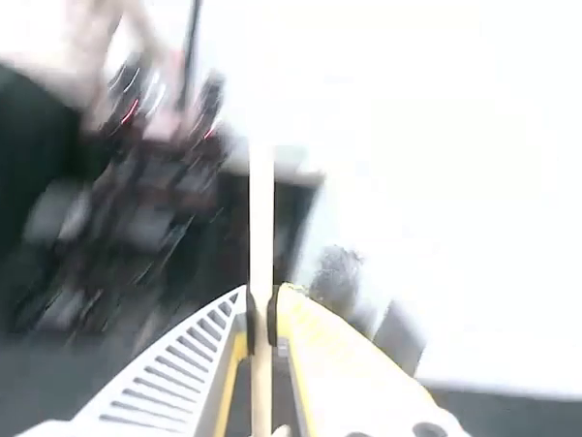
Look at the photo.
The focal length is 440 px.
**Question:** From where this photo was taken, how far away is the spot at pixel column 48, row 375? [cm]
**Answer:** 45.4 centimeters

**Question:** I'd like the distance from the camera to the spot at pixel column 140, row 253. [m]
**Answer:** 1.516 meters

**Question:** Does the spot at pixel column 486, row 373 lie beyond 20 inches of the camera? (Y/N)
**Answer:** Y

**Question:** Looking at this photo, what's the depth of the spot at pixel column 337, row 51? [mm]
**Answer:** 1870 millimeters

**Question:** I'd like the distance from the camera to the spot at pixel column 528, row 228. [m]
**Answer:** 1.100 meters

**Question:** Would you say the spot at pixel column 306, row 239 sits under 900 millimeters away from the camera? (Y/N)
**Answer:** N

